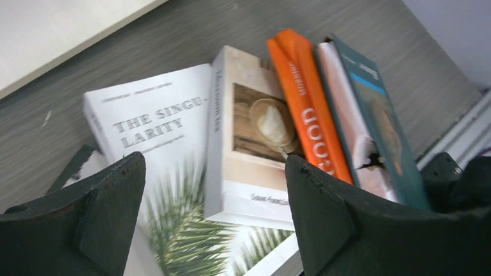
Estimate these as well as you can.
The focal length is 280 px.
Question: Lateral offset direction of the teal book at [372, 99] relative to the TCP: left or right?
Answer: Right.

Question: How far away from the fingertips is the orange book at [290, 47]?
Answer: 8.9 inches.

Question: In the direction the gripper is pointing, how far off is the teal book at [372, 99]?
Answer: 7.0 inches.

